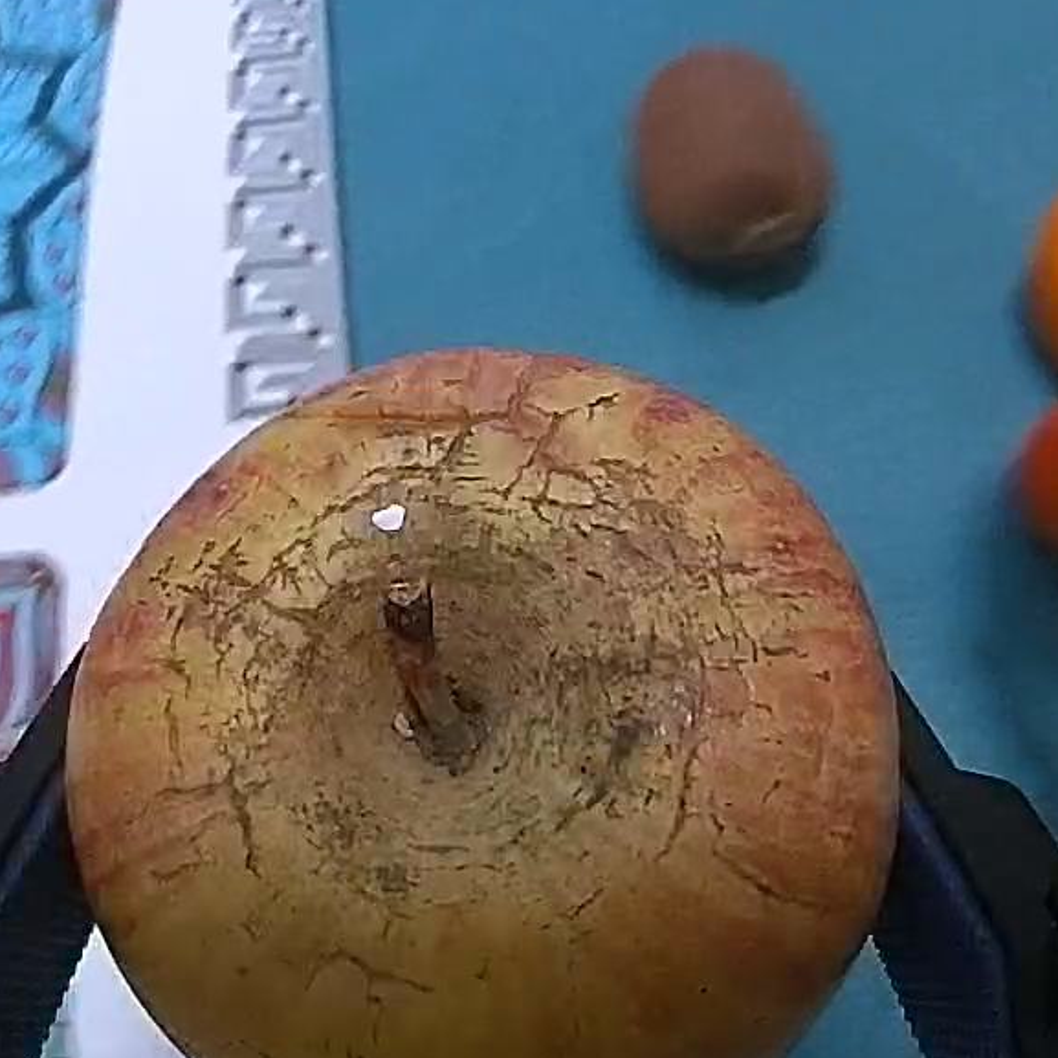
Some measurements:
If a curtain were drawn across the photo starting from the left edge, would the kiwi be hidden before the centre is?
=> No.
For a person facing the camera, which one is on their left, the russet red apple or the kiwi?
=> The kiwi.
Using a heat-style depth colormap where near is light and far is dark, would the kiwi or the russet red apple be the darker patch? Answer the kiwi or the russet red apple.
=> The kiwi.
